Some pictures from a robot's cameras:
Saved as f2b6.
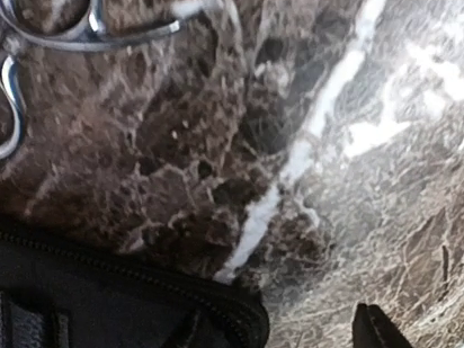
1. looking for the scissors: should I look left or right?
left
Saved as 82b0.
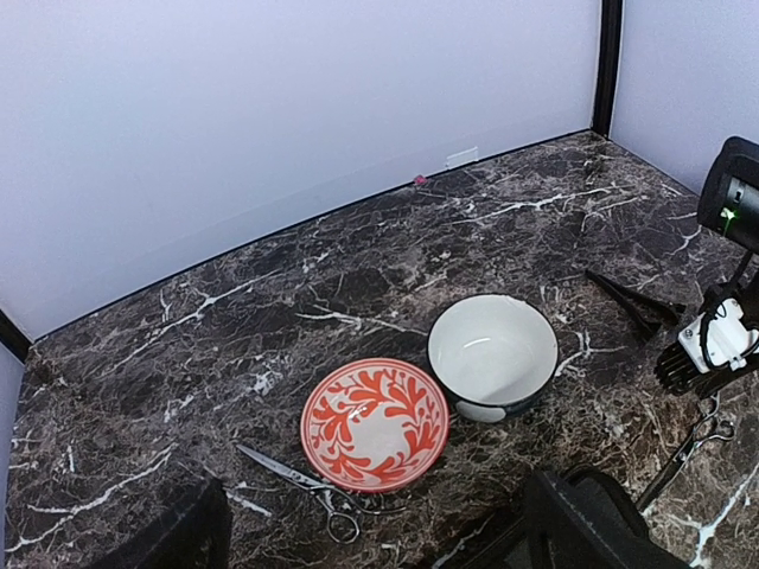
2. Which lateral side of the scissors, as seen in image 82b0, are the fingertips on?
left
